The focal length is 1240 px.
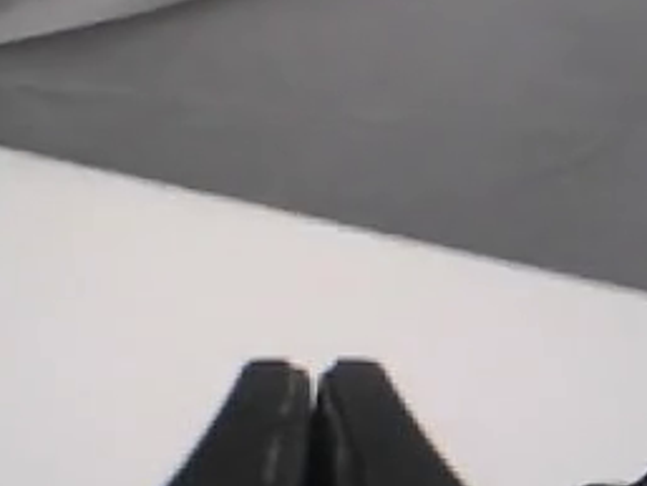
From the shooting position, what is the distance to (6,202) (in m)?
0.75

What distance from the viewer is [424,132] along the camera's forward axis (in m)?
1.16

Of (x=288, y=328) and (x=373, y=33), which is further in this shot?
(x=373, y=33)

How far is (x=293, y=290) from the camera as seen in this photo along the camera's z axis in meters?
0.68

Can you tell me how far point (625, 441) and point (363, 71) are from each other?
62.5cm

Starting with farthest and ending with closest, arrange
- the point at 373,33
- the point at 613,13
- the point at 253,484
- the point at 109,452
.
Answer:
the point at 373,33 > the point at 613,13 > the point at 109,452 > the point at 253,484

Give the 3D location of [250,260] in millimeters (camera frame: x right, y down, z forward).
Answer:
(-42, 10, 705)

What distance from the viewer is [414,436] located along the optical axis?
0.320ft

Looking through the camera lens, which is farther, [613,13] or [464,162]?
[464,162]

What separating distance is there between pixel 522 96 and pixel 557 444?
576 millimetres

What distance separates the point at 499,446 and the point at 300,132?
0.67 m

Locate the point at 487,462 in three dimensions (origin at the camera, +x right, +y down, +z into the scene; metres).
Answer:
(0.073, 0.098, 0.566)

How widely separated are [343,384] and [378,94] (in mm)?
1051

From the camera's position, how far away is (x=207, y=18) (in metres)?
1.16

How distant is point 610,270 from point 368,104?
0.27 metres

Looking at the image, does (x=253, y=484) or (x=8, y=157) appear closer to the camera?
(x=253, y=484)

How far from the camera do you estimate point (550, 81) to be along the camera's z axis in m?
1.09

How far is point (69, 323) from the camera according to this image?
649mm

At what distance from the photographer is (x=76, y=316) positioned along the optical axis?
25.81 inches

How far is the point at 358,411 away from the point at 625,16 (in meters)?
0.98

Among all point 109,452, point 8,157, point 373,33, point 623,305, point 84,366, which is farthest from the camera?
point 373,33

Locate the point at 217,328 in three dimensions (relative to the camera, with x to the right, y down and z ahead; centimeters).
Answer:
(-5.5, 4.4, 64.8)

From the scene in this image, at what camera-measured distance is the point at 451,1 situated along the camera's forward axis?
107.8 cm
